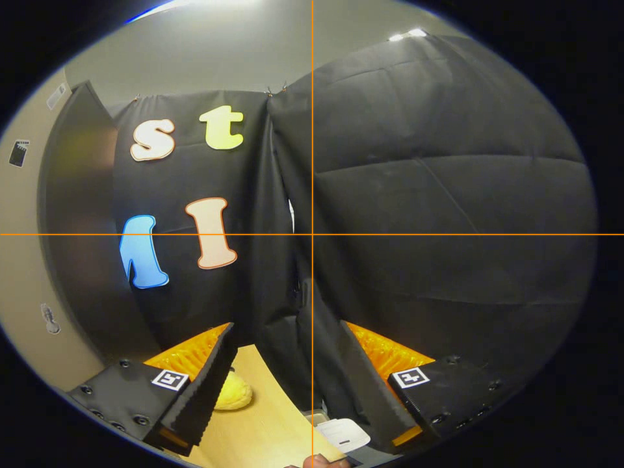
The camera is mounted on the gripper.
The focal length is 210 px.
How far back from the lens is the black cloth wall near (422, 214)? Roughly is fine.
Roughly 45 cm.
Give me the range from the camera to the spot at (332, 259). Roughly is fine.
Roughly 69 cm.
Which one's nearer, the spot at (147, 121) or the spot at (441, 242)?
The spot at (441, 242).
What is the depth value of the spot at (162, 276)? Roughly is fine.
Roughly 60 cm.
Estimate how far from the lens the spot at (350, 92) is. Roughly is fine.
Roughly 52 cm.
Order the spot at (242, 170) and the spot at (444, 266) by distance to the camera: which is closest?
The spot at (444, 266).
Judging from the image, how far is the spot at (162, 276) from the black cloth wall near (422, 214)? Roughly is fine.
Roughly 85 cm.
